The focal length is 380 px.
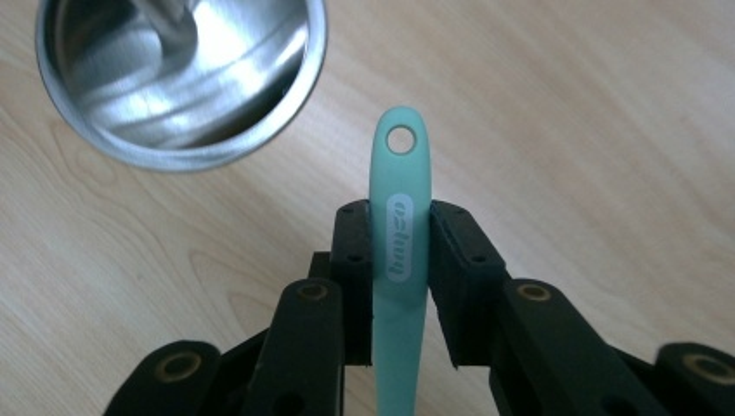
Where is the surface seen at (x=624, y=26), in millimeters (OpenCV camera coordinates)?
(139, -98, 202)

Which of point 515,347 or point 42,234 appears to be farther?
point 42,234

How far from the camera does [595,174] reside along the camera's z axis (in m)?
0.193

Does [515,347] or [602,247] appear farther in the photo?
[602,247]

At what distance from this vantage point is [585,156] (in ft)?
0.635

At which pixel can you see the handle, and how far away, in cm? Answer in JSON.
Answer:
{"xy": [399, 200], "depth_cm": 9.7}

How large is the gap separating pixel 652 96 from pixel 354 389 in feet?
0.705

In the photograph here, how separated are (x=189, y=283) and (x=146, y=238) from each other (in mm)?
31

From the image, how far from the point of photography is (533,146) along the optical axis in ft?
0.635

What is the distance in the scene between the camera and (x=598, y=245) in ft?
0.620

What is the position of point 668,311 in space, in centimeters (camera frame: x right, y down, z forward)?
(15.0, 5.2, 18.6)

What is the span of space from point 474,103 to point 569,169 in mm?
59

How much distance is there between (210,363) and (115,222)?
0.163 m

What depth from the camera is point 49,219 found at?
18.3cm

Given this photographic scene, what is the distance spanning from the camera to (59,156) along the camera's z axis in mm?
186

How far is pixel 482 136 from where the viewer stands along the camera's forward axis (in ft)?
0.635

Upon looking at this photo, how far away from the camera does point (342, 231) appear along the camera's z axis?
8.8 centimetres
